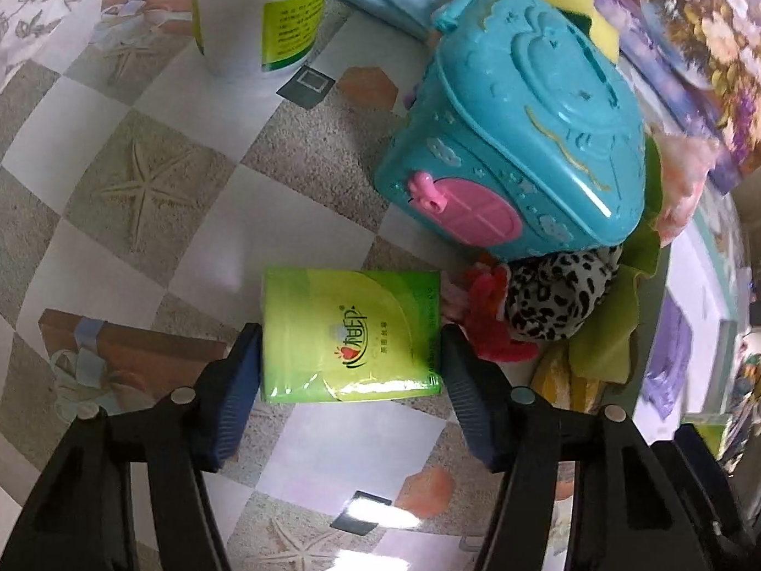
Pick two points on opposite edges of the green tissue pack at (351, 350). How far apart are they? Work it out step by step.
True size ≈ 4.4 cm
Opposite edges: (351, 271), (351, 400)
Size in pixels = 400 − 271 = 129 px
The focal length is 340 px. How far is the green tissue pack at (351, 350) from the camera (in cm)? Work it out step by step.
Distance from the camera = focal length × true size / size in pixels = 340 × 4.4 / 129 = 11.6 cm
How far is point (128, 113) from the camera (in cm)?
12.7
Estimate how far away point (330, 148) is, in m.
0.146
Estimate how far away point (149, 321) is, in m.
0.114
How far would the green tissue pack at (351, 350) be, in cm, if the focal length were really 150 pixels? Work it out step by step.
Distance from the camera = focal length × true size / size in pixels = 150 × 4.4 / 129 = 5.1 cm
